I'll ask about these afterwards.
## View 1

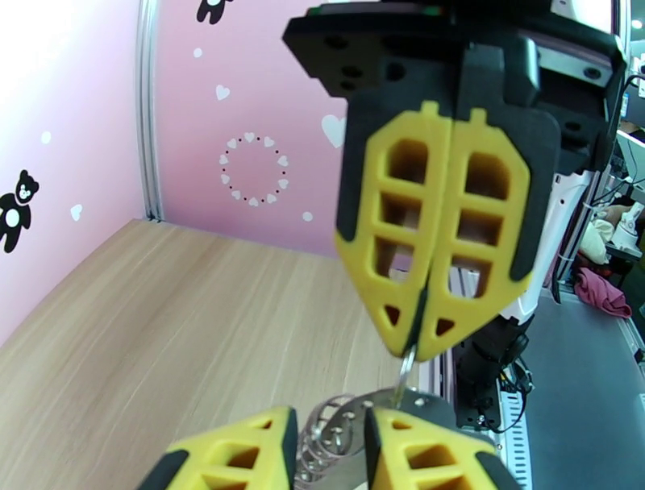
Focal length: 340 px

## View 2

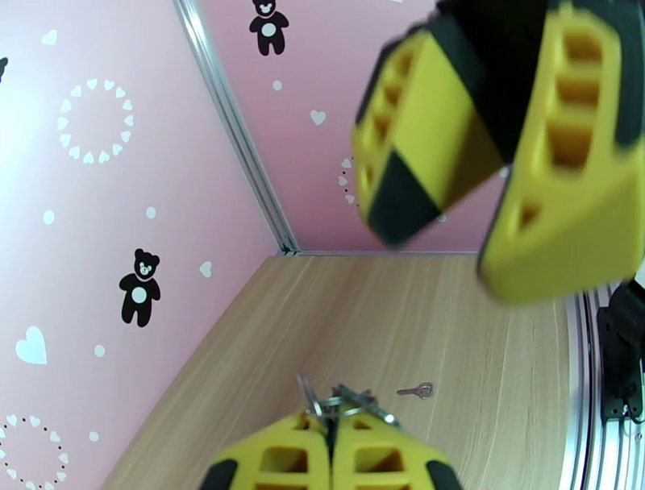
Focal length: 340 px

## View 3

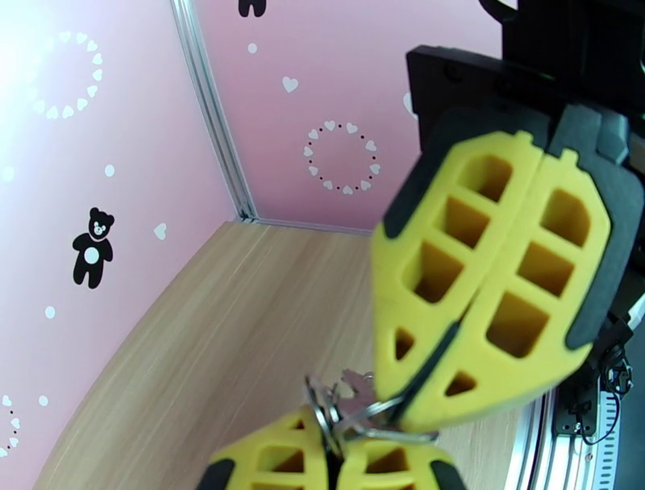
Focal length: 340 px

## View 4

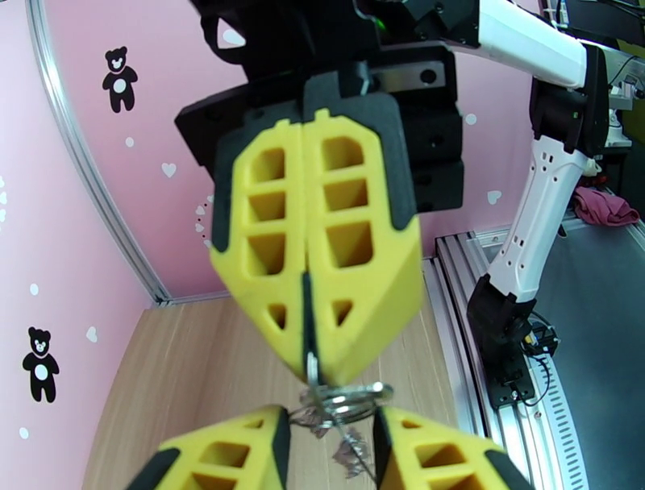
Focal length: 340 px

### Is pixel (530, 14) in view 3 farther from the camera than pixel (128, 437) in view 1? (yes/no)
no

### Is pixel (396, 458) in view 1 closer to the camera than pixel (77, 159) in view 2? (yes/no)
yes

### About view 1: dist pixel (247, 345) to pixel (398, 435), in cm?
43.4 cm

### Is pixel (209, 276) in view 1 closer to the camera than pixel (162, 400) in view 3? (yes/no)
no

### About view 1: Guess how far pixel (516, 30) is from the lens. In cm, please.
6.6 cm

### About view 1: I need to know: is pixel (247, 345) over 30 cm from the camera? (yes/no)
yes

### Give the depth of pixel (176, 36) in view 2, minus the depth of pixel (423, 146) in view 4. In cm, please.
48.3 cm

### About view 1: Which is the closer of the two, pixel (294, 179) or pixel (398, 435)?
pixel (398, 435)

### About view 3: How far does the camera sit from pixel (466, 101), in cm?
8.5 cm

